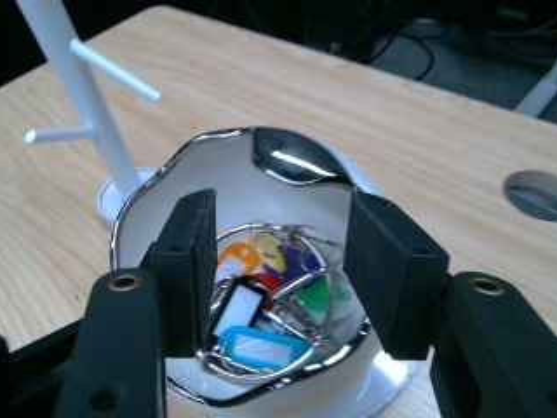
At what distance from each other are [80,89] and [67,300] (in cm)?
14.2

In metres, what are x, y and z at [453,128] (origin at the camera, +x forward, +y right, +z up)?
(0.338, 0.151, 0.070)

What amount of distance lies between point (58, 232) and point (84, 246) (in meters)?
0.031

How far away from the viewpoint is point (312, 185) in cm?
15.0

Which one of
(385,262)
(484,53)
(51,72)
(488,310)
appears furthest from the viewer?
(484,53)

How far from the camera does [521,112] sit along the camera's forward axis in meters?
1.285

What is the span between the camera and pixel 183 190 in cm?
20.7

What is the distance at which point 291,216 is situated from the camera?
0.703 ft

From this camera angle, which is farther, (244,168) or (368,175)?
(368,175)

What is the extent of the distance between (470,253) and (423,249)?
0.206 m

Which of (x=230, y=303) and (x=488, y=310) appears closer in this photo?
(x=488, y=310)

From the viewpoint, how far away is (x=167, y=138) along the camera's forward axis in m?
0.354

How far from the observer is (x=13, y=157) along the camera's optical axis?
0.353 m

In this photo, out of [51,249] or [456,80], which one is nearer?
[51,249]

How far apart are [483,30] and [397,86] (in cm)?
123.3

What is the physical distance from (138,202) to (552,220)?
0.275 meters

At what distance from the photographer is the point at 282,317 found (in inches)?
7.59

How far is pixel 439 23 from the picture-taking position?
5.674 feet

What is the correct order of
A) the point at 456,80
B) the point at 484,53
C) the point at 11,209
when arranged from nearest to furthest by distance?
1. the point at 11,209
2. the point at 456,80
3. the point at 484,53

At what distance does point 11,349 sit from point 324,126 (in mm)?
298

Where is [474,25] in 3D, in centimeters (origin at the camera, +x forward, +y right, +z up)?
(138.6, 69.1, 65.1)

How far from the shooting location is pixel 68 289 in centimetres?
25.6

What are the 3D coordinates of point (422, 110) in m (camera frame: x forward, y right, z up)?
(0.356, 0.131, 0.090)
